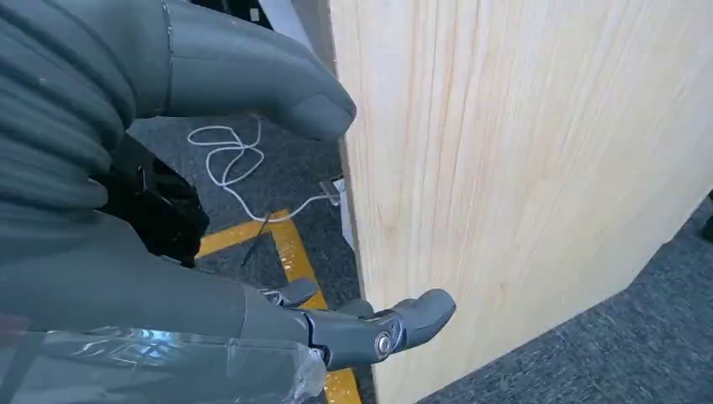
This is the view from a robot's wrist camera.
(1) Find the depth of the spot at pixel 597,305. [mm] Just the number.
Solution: 716
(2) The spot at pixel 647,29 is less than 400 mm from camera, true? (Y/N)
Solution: Y
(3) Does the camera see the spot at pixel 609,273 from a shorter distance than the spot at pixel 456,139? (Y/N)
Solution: N
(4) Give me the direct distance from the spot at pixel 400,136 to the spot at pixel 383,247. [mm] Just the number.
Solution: 104
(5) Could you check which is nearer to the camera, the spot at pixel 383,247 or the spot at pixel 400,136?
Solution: spot at pixel 400,136
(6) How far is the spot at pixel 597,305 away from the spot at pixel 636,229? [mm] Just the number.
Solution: 252
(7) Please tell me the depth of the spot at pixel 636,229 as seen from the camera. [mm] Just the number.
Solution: 535
